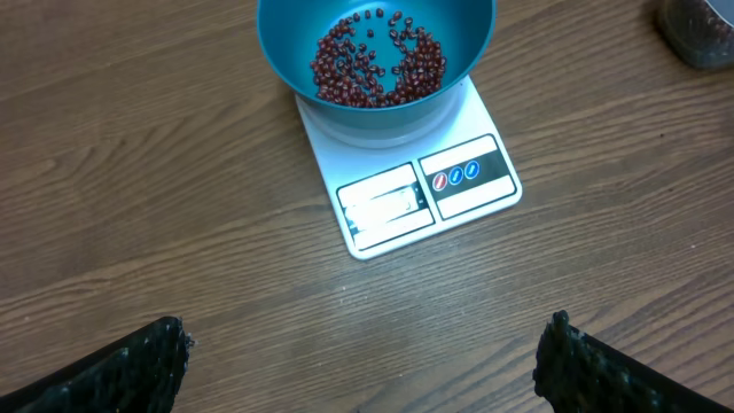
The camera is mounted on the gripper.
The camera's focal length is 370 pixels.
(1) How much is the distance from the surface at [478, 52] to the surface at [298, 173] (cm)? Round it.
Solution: 18 centimetres
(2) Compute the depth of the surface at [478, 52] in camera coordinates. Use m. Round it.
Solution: 0.25 metres
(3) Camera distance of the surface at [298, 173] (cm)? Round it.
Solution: 34 centimetres
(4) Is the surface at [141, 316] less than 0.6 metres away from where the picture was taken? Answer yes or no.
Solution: yes
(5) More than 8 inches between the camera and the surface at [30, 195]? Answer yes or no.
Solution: yes
